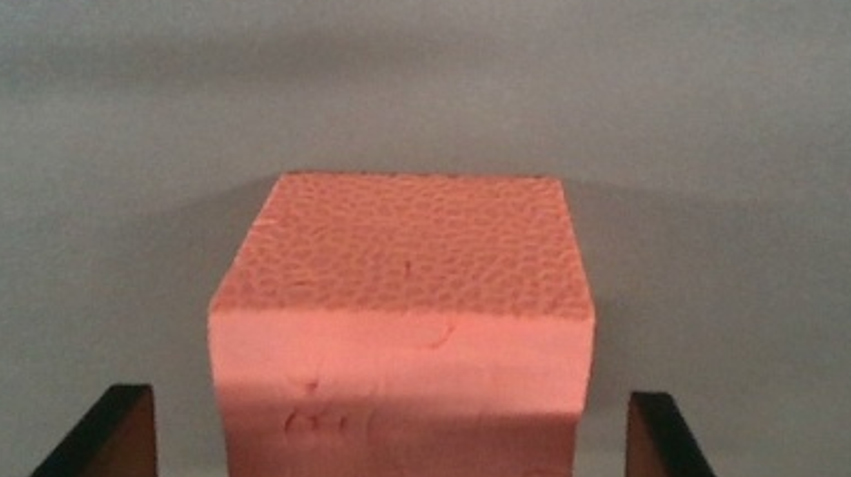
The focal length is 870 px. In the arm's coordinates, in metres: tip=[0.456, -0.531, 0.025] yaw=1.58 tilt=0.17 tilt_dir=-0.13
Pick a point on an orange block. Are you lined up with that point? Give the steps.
Orange block: pixel (395, 400)
Going straight down, the gripper lands at: (391, 445)
Error right in the image ≈ 0.003 m
Error up in the image ≈ 0.026 m
Image right, in the arm's axes = (cos(yaw), sin(yaw)) = (cos(1.58), sin(1.58)) = (-0.009, 1.000)
Image up, in the arm's axes = (-sin(yaw), cos(yaw)) = (-1.000, -0.009)
Move = error right × image right + error up × image up = 0.003 × (-0.009, 1.000) + 0.026 × (-1.000, -0.009) = (-0.026, 0.003) m
Goal = tip + move = (0.456, -0.531) + (-0.026, 0.003) = (0.430, -0.528) m
Length of the move = √((-0.026)² + 0.003²) = 0.026 m
Lined up (within 0.02 m)? 0.026 ≥ 0.02, so no
